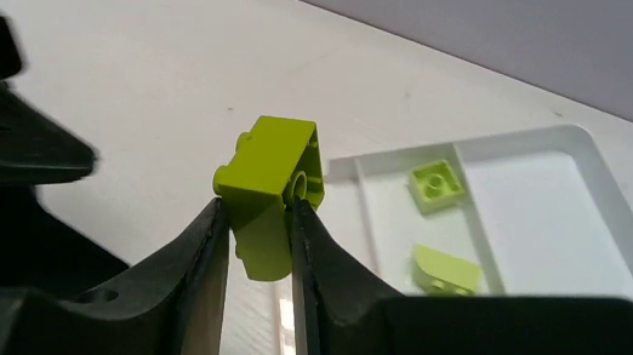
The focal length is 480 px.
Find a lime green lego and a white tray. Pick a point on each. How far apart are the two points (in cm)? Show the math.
Lime green lego: pixel (274, 166), depth ~ 13.0 cm
White tray: pixel (549, 227), depth ~ 36.6 cm
Offset across the image ~ 21.6 cm
Depth offset = 36.6 - 13.0 = 23.6 cm
Straight-line distance = sqrt(offset across the image**2 + depth offset**2) = sqrt(21.6**2 + 23.6**2) = 32.0 cm
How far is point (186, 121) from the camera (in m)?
0.477
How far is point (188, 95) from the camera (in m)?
0.496
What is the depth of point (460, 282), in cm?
32.2
